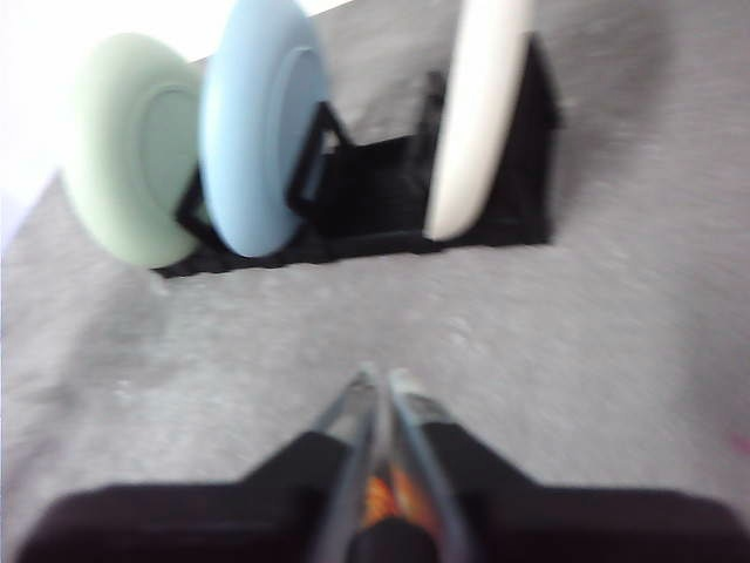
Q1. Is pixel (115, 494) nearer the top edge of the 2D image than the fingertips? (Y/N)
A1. N

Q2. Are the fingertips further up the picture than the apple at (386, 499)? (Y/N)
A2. Y

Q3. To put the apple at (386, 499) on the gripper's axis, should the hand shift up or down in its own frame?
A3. down

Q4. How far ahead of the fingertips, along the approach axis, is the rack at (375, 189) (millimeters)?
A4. 347 mm

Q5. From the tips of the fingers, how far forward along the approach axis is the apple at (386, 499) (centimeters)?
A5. 13 cm

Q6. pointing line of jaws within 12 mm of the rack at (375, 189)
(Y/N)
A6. N

